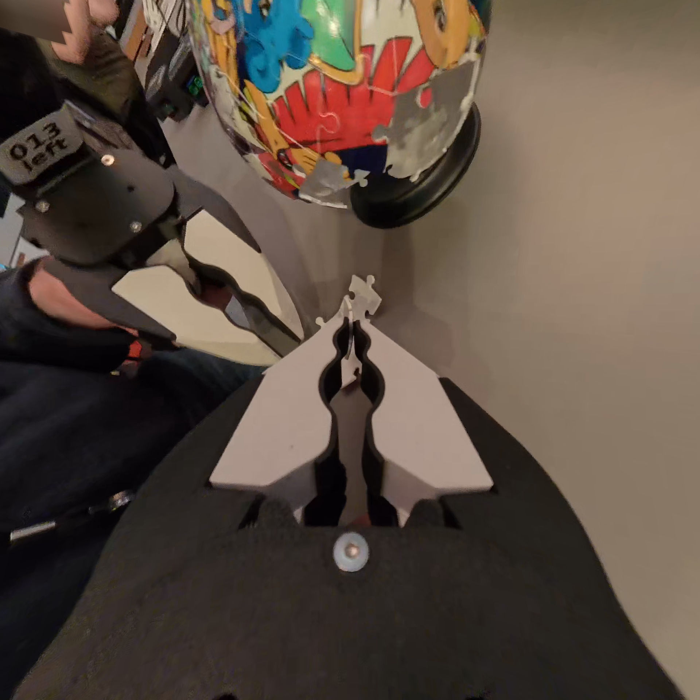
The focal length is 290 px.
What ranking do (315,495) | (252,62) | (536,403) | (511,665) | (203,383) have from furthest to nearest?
(203,383) > (536,403) > (252,62) > (315,495) > (511,665)

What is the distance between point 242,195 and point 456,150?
9.97 inches

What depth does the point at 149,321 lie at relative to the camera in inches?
5.86

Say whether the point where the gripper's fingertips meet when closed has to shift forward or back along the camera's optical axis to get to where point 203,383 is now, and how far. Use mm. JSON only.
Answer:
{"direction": "forward", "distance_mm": 148}

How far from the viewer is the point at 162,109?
1.851ft

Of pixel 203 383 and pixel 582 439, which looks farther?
pixel 203 383

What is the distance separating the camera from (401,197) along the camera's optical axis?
0.18 meters

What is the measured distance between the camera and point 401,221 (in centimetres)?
18.3

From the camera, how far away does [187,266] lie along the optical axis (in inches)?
7.34

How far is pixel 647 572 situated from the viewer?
9.6 cm

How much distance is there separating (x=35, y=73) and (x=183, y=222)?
70 millimetres

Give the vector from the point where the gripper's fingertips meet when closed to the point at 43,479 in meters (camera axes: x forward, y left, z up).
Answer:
(0.014, 0.174, -0.088)

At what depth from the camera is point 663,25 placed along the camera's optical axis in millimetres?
123

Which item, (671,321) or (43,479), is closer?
(671,321)

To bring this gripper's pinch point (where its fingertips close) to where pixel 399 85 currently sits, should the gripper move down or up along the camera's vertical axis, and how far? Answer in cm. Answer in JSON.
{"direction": "up", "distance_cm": 7.6}

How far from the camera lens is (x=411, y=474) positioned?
6.6 centimetres

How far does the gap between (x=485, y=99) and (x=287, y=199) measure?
17.2 cm

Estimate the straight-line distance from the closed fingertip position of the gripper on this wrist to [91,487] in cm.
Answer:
18.4

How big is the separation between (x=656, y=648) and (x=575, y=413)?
7.2 cm

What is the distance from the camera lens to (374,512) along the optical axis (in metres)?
0.16

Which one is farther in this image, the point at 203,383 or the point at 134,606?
the point at 203,383

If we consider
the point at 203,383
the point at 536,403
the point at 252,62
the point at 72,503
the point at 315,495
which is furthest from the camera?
the point at 203,383

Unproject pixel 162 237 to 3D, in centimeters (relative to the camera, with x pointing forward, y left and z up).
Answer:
(17.1, 10.9, 6.5)

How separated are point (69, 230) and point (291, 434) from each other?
6.59 inches

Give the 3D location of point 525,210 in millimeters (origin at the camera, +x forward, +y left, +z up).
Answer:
(142, -85, 68)

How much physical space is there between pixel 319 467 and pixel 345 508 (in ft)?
0.39

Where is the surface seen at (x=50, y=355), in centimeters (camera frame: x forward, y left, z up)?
(24.7, 25.2, -0.5)
